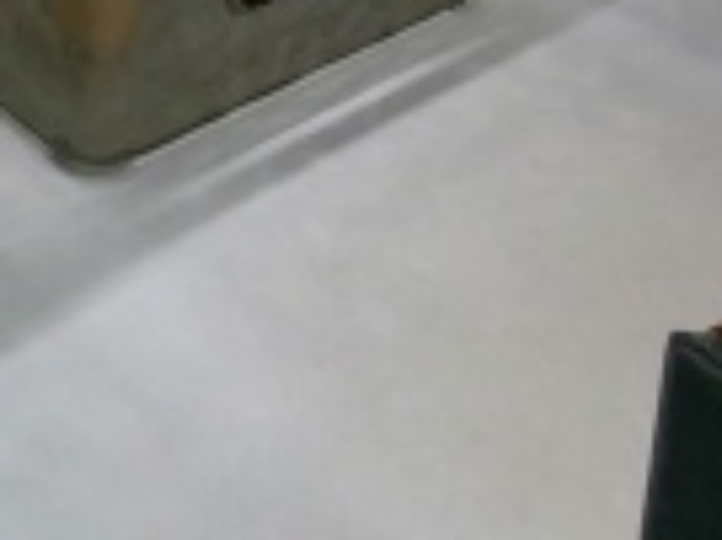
Q1. Could you estimate how far the spot at column 221, row 18 is from the camera in cm? Tell me briefly.
A1. Looks like 24.9 cm.

Q2. At what distance from the camera does the spot at column 232, row 13 appear in cm? Tell me briefly.
A2. Estimated at 25.0 cm.

Q3. Let me check the distance from the spot at column 221, row 18 to the spot at column 286, row 275. Report lengths in cm. Tell me briefly.
A3. Looks like 5.7 cm.

Q4. Which has the larger distance to the camera, the spot at column 61, row 430 or the spot at column 671, row 168? Tell me briefly.
A4. The farther one is the spot at column 671, row 168.

Q5. the camera and the spot at column 254, row 499 less than 40 cm apart?
A5. yep

Q6. How far from the camera would you say the spot at column 286, row 275 is in cm? Tell me briefly.
A6. The depth is 24.2 cm.

Q7. Straight-line distance, the spot at column 200, row 8 to the spot at column 61, row 430 in cm? Tell me briefly.
A7. ~9.4 cm

Q8. Give the 3D distance separating the spot at column 671, row 168 and the spot at column 232, row 13. Report lengths in cm. Tell me briefly.
A8. Just about 12.2 cm.

